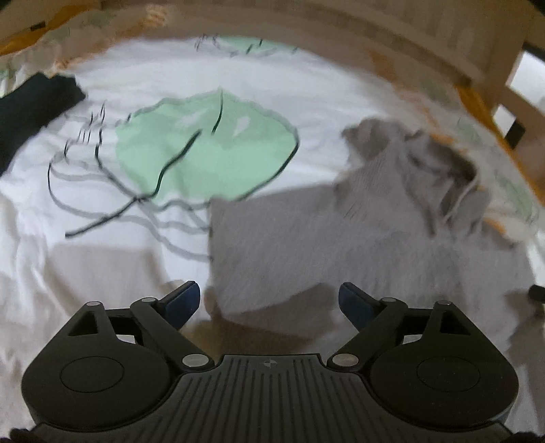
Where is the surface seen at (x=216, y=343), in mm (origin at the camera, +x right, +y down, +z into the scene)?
(-28, 62, 125)

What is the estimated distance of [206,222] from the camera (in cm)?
18.1

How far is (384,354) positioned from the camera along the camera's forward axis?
5.8 cm

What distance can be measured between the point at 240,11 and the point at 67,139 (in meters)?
0.81

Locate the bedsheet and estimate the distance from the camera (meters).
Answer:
[102,273], 0.138 meters

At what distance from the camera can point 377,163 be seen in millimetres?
224

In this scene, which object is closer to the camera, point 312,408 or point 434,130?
point 312,408

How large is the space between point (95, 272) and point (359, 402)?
0.16 m

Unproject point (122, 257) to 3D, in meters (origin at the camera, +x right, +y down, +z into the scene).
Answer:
(-0.097, 0.020, 0.148)

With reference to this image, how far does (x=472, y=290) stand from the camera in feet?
0.59

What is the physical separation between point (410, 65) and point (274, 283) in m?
0.99

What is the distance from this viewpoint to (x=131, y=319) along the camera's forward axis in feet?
0.27

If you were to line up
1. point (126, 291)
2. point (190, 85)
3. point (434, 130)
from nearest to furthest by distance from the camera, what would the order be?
point (126, 291)
point (190, 85)
point (434, 130)

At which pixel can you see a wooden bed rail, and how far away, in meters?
(409, 51), 0.702 meters

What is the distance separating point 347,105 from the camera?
0.38m

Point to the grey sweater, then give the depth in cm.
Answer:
[341,245], 18.2 cm

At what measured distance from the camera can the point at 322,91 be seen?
385mm

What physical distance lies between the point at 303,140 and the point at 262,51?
0.35 meters

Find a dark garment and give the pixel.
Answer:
[31,109]

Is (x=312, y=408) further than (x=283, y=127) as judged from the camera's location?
No

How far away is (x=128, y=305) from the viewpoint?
131 millimetres
